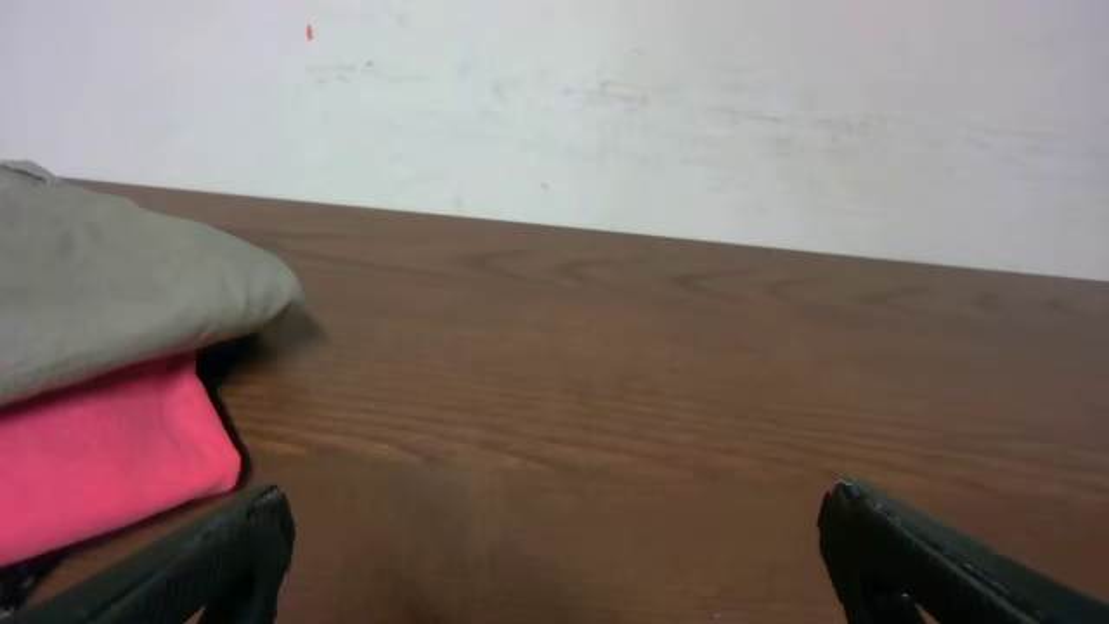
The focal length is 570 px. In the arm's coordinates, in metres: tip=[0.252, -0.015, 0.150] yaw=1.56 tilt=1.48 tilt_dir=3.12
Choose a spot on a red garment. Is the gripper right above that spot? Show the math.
Red garment: pixel (116, 449)
Where the gripper would land: below the picture
Offset right in the picture ≈ -0.184 m
Offset up in the picture ≈ 0.120 m
Picture right, in the arm's axes = (cos(yaw), sin(yaw)) = (cos(1.56), sin(1.56)) = (0.011, 1.000)
Picture up, in the arm's axes = (-sin(yaw), cos(yaw)) = (-1.000, 0.011)
Move = offset right × picture right + offset up × picture up = -0.184 × (0.011, 1.000) + 0.120 × (-1.000, 0.011) = (-0.122, -0.183) m
Target = tip + move = (0.252, -0.015) + (-0.122, -0.183) = (0.130, -0.198) m
Distance to move = √((-0.122)² + (-0.183)²) = 0.220 m
Lined up (within 0.02 m)? 0.220 ≥ 0.02, so no
